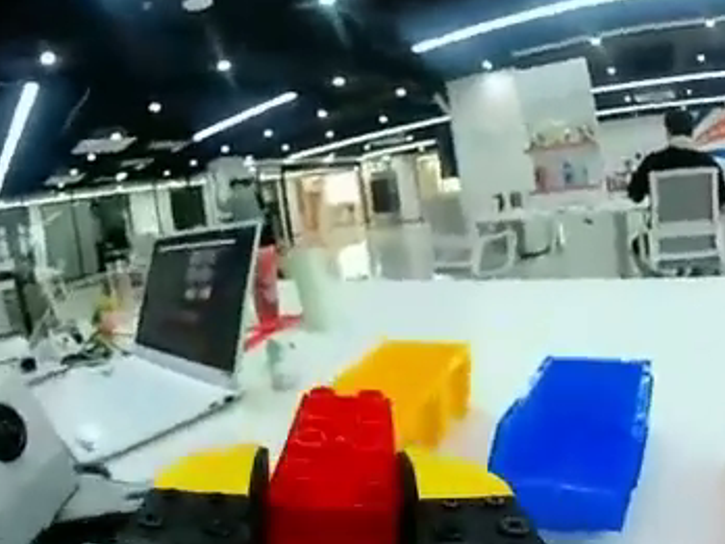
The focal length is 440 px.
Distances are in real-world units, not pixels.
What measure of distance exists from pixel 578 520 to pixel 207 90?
493.0 centimetres

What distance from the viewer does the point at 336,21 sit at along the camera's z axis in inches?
132.29

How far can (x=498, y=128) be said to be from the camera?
4.757 m

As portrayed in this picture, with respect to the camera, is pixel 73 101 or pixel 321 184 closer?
pixel 73 101

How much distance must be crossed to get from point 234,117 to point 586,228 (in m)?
4.022

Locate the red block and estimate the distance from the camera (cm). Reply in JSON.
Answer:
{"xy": [332, 474], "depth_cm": 10.4}

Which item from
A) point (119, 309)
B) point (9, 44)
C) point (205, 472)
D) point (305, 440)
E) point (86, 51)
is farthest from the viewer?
point (86, 51)

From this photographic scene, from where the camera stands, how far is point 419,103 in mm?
5068

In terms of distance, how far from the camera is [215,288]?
0.649 m

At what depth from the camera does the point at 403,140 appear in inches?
199.15

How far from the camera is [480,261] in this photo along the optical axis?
2756 mm

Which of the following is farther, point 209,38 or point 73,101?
point 73,101

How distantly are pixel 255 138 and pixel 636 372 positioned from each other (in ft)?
16.870

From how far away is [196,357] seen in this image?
0.639 meters

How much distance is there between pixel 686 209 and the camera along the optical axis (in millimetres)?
1998

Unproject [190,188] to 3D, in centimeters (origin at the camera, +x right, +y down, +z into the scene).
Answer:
(-212.8, -102.4, 509.0)

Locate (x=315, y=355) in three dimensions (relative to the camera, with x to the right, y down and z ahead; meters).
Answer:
(-0.081, 0.146, 0.756)

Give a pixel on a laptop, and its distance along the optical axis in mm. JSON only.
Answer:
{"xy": [176, 334], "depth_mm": 691}

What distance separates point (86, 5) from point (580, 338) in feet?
11.266
